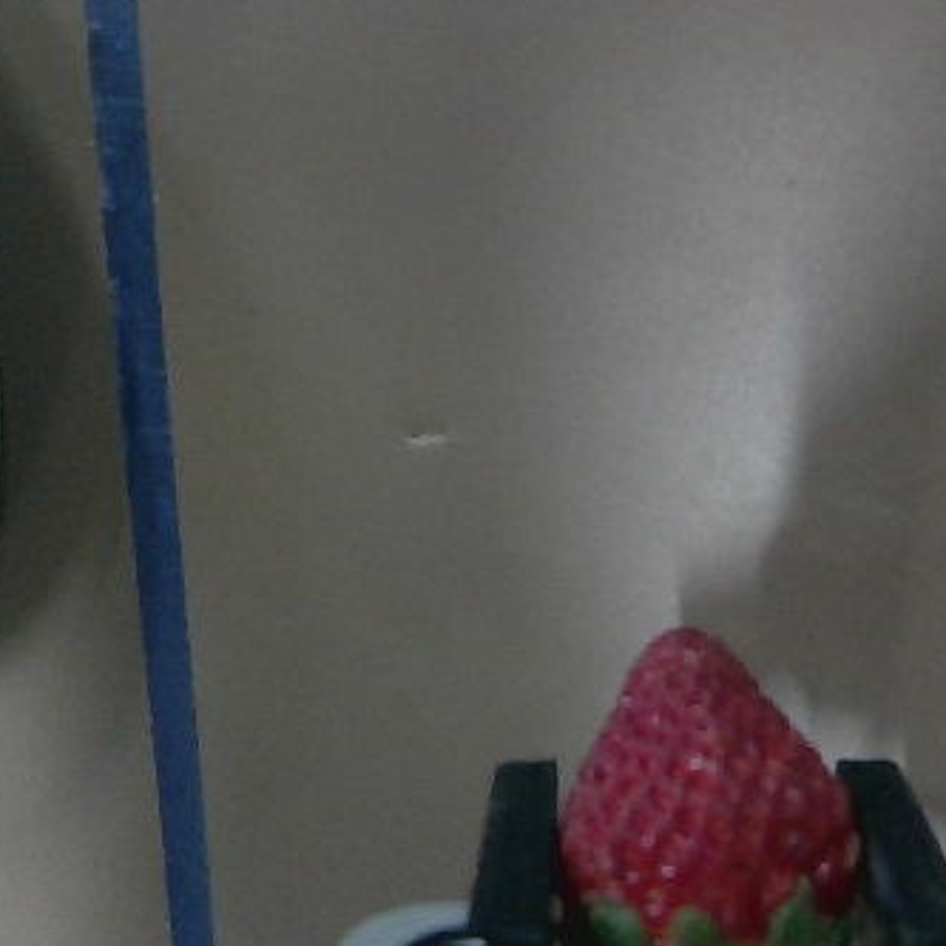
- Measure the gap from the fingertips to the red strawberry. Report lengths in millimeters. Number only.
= 31
